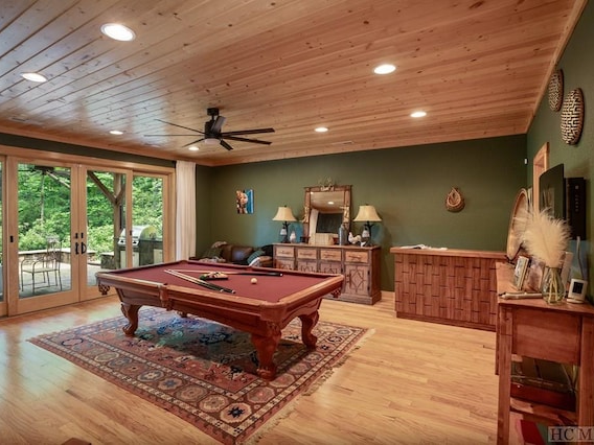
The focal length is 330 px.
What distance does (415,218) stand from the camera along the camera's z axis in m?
5.46

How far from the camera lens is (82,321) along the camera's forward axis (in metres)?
4.32

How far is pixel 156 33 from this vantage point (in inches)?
83.5

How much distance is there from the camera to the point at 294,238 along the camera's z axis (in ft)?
20.3

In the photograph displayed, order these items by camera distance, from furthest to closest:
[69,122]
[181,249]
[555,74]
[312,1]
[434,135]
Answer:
[181,249]
[434,135]
[69,122]
[555,74]
[312,1]

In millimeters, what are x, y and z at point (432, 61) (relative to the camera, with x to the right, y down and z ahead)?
(1032, -1235, 2608)

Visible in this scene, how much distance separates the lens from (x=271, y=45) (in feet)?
7.55

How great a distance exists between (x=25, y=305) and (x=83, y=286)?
799 mm

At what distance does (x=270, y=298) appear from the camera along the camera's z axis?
2.73 m

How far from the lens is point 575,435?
1623mm

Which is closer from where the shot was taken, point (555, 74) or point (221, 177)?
point (555, 74)

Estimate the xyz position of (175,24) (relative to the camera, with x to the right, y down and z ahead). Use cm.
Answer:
(-75, -121, 202)

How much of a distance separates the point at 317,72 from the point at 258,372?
2.59 metres

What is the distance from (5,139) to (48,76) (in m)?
2.45

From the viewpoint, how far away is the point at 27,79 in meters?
2.83

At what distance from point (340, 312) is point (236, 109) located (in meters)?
3.10

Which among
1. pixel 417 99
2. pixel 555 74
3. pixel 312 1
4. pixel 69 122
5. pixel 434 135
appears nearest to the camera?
pixel 312 1

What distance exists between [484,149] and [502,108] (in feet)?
4.15

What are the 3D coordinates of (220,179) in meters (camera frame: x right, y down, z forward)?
(-1.74, -0.98, 7.47)

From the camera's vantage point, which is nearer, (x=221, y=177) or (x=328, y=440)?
(x=328, y=440)

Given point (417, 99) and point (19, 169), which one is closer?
point (417, 99)

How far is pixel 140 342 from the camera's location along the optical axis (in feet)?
11.8

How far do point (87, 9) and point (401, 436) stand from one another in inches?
125
